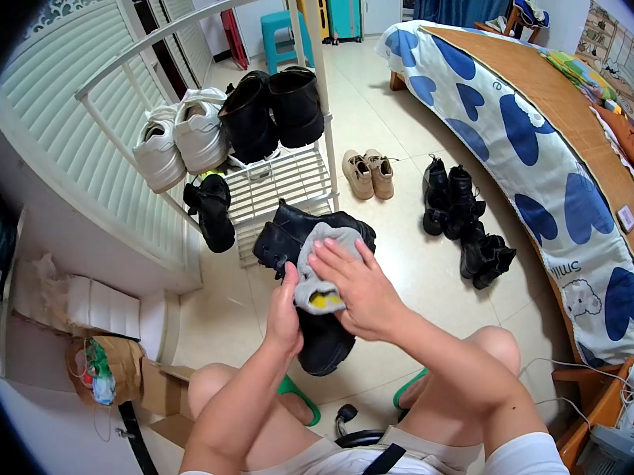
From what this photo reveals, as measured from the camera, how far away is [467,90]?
0.692m

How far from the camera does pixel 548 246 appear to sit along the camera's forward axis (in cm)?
54.6

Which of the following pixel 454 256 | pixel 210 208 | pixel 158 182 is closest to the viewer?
pixel 158 182

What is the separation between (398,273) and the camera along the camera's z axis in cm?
79.5

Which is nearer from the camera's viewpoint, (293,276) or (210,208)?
(293,276)

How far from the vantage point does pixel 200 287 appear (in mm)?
824

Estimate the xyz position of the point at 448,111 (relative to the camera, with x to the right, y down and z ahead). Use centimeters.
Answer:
(55.9, -55.3, 84.7)

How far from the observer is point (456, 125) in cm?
83.8

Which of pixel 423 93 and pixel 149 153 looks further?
pixel 423 93

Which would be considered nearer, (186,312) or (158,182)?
(158,182)

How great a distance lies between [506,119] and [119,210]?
1236 millimetres

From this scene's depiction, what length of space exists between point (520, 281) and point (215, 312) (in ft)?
3.791

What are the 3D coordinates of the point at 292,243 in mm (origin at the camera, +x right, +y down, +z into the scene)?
(-34, 9, 347)

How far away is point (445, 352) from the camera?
25.0 cm

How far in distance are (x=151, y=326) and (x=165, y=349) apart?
10.1 cm

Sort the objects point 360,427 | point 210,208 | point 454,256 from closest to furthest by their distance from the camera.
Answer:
point 210,208, point 360,427, point 454,256

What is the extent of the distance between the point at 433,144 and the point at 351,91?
682 mm

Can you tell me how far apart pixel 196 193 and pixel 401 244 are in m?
0.672

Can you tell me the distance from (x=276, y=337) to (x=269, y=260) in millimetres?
101

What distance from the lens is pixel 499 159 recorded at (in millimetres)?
683

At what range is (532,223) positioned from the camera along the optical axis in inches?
23.55

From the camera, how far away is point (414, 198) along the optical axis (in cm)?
89.2

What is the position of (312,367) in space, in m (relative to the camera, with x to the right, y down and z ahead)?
(-0.009, 0.196, 0.330)
